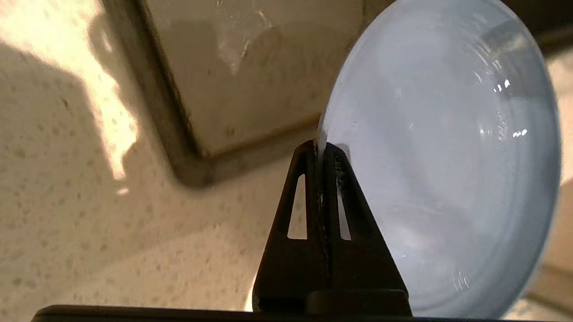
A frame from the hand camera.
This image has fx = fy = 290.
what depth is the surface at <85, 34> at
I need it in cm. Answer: 14.1 centimeters
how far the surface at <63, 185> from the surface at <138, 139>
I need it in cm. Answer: 3.9 centimeters
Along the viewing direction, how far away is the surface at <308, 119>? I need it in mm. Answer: 176 millimeters
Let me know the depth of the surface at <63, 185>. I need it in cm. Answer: 13.7 centimeters
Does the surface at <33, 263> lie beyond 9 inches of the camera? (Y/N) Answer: N
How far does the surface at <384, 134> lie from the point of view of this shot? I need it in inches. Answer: 6.0 inches
